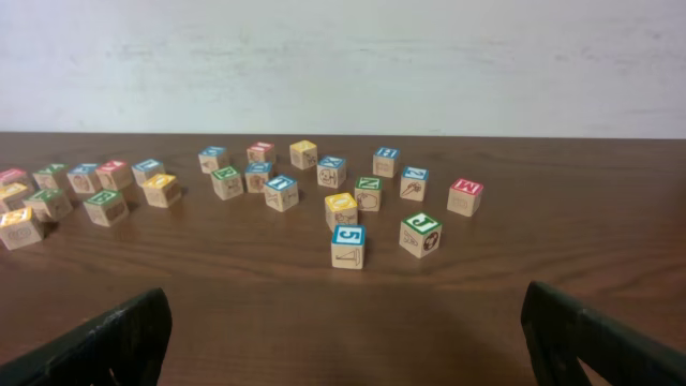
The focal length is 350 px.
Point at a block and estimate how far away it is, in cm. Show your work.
Position in the image: (420, 226)
Opposite edges: (407, 250), (431, 217)
Apparent size = √((431 − 407)² + (250 − 217)²) = 41 px
True size ≈ 4.2 cm
Distance = focal length × true size ÷ apparent size = 350 × 4.2 ÷ 41 = 35.9 cm
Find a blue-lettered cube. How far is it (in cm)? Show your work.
Position in the image: (332, 171)
Opposite edges: (331, 157), (331, 187)
Apparent size = 187 − 157 = 30 px
True size ≈ 4.0 cm
Distance = focal length × true size ÷ apparent size = 350 × 4.0 ÷ 30 = 46.7 cm
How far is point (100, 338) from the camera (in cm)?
6.8
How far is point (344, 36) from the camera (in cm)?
53.7
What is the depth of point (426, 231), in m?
0.340
